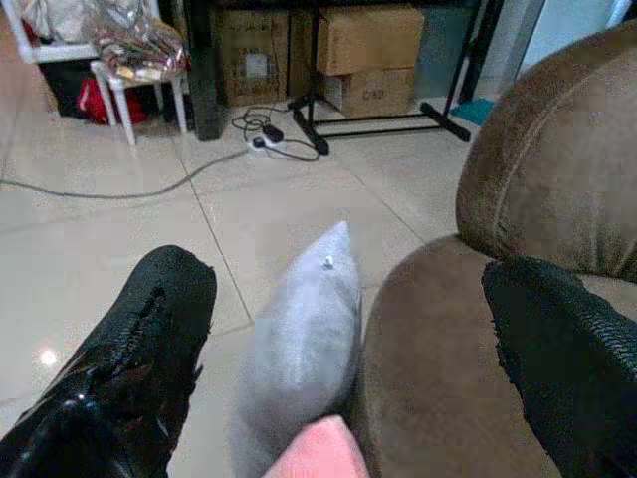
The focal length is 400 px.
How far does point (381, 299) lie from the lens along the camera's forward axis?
51.7 cm

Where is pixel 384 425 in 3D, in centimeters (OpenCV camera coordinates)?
(6.1, 18.0, 38.1)

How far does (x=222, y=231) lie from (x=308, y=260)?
66.3 centimetres

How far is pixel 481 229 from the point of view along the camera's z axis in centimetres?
54.5

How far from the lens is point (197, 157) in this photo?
145.8 cm

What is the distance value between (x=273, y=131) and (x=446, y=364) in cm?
124.5

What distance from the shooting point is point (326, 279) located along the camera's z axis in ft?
1.693

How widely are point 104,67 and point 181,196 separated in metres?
0.565

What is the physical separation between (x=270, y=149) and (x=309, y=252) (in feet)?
3.306

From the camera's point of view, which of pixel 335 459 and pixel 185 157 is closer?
pixel 335 459

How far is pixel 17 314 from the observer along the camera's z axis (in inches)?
35.05

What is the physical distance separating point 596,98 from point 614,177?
96mm

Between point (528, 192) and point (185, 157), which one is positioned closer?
point (528, 192)

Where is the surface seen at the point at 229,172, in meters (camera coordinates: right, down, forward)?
(-0.311, -0.209, 1.393)

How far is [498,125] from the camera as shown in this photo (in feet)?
1.645

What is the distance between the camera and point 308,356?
0.423 meters

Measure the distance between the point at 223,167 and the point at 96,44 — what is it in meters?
0.574

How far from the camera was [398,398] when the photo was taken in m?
0.394

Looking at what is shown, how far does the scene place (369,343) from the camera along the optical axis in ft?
1.508

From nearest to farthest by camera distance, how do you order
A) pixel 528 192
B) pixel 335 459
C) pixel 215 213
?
pixel 335 459, pixel 528 192, pixel 215 213

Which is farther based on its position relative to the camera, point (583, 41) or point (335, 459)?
point (583, 41)

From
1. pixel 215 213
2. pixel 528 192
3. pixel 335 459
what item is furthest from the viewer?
pixel 215 213

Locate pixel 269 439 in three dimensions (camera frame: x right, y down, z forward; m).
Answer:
(-0.060, 0.241, 0.475)
